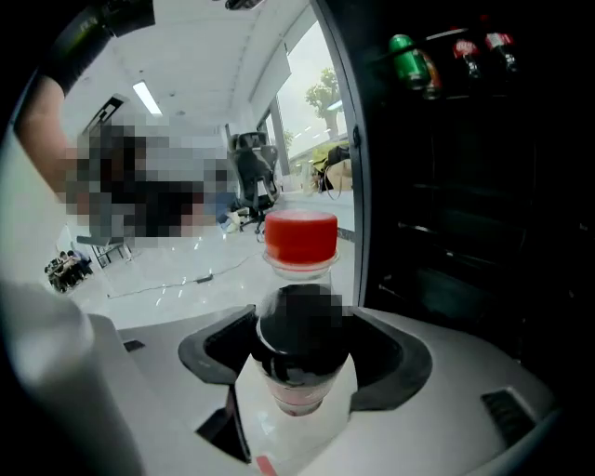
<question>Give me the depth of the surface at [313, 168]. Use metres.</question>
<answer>1.075</answer>
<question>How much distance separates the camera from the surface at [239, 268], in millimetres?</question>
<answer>921</answer>
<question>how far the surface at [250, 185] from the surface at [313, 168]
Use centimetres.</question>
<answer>64.1</answer>
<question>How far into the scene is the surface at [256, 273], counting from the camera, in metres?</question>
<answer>0.835</answer>
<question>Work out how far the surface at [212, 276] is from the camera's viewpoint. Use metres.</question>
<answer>0.856</answer>
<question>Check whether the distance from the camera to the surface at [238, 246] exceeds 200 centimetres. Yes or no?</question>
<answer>No.</answer>
